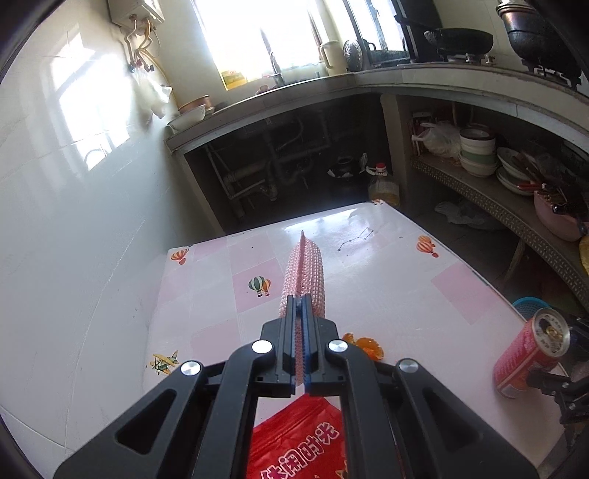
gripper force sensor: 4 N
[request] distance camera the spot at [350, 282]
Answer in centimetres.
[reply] Looks like 34.1 cm.
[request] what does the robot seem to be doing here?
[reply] handling items on a kitchen table
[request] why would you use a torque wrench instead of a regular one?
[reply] It lets you tighten a bolt to a set torque so you don't over- or under-tighten it.
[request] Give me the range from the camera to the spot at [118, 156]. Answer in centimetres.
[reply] Around 46.2 cm.
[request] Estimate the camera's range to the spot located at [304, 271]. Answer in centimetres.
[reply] Roughly 14.8 cm.
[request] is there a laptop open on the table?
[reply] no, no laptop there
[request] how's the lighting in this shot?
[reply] Bright daylight from the window blows out the top, while the area under the counter is quite dark.
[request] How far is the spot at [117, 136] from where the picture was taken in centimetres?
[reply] About 46.0 cm.
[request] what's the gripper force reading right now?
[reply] 4 N
